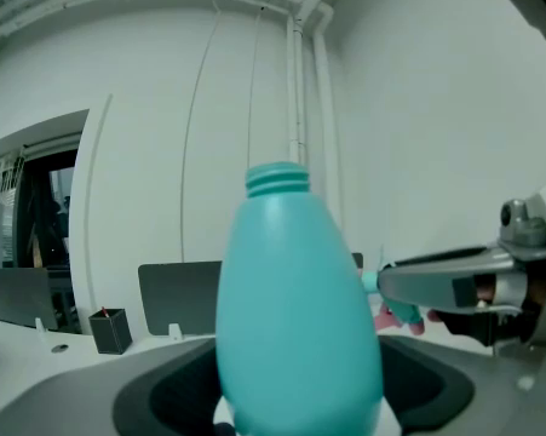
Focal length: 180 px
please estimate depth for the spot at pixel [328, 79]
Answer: 1019 millimeters
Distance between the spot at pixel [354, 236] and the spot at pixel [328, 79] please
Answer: 1008 millimeters
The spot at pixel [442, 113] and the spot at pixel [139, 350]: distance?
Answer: 1356 millimeters
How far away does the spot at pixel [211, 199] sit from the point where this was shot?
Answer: 822 millimeters
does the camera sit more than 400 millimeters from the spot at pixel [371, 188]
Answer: Yes
